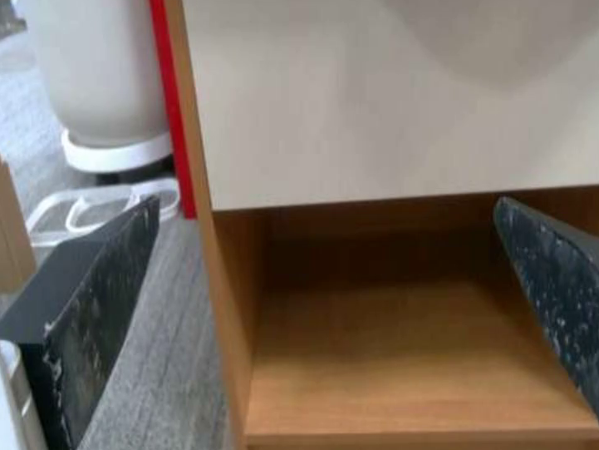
Between the point at <561, 7> and the point at <154, 161>, the nearer to the camera turns out to be the point at <561, 7>.
From the viewpoint of this photo, the point at <130, 175> is 100 centimeters away.
Comparing the point at <486, 248> and the point at <336, 416>, the more distant object is the point at <486, 248>.
Between the point at <365, 106> and the point at <46, 47>, the one that lies farther from the camera is the point at <46, 47>.
The distance of the point at <486, 248> from the point at <365, 106> is about 42 centimeters.
